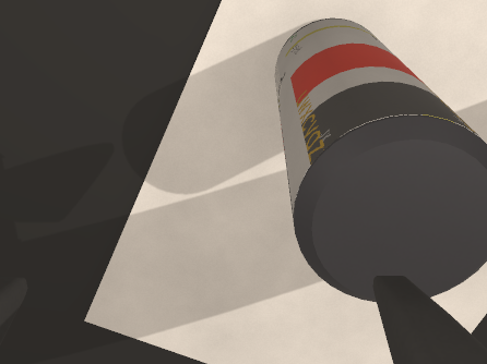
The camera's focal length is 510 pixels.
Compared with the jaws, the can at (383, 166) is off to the right.
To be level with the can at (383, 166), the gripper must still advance 3 cm.
